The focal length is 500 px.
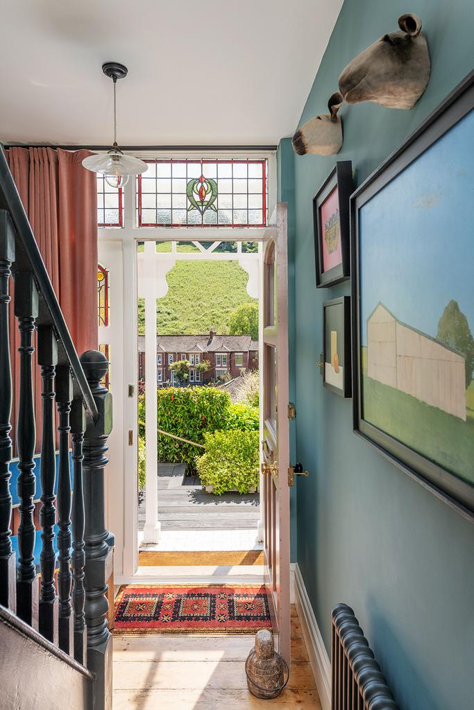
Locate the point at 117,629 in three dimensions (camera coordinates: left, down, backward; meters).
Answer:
(0.60, 1.38, -2.50)

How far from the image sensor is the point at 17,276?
106 cm

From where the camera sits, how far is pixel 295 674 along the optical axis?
2.15 metres

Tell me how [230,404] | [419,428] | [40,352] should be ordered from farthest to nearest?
1. [230,404]
2. [40,352]
3. [419,428]

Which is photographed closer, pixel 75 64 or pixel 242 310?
pixel 75 64

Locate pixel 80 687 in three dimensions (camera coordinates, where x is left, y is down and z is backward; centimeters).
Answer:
(43, 91, -136)

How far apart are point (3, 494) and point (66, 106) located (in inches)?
83.7

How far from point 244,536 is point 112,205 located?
2471 millimetres

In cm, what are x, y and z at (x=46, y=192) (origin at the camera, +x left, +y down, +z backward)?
(106, -91, -278)

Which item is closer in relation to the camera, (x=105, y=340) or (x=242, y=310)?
(x=105, y=340)

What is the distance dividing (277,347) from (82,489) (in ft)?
3.12

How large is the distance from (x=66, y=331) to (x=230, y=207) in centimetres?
204

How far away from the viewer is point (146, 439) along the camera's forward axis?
3.63 meters

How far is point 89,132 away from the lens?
276 centimetres

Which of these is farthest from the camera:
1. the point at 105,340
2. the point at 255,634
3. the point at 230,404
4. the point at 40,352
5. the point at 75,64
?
the point at 230,404

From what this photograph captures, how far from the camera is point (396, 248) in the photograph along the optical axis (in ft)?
3.47

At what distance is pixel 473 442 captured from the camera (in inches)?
29.2

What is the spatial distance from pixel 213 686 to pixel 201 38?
2.62 m

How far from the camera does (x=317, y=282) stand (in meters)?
1.98

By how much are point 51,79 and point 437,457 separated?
2.24m

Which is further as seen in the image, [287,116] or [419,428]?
[287,116]

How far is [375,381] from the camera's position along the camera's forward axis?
1.21 metres

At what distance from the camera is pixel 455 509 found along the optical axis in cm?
78
